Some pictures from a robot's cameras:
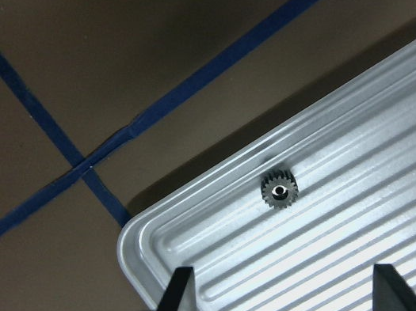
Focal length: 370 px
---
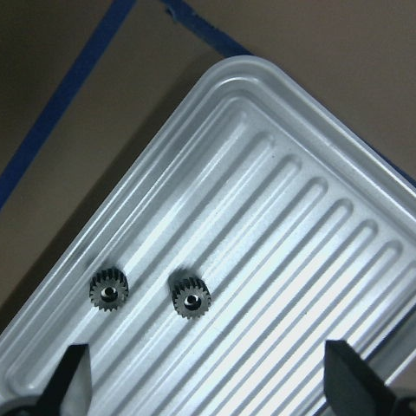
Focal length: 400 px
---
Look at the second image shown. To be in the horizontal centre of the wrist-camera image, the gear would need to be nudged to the right.
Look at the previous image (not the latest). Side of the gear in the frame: right.
